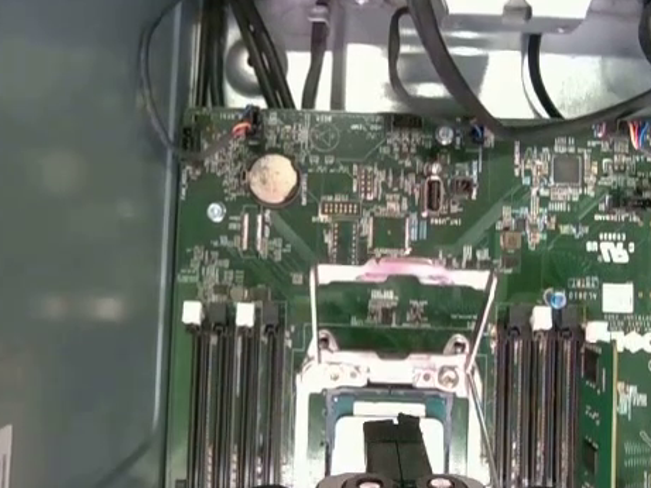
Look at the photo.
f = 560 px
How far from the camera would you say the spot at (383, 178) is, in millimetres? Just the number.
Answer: 233
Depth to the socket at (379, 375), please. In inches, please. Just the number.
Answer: 8.9
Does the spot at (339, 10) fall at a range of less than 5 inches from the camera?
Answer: No.
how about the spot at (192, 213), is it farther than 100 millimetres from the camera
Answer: Yes.
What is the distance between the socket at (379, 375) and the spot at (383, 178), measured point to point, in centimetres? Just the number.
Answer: 8.1
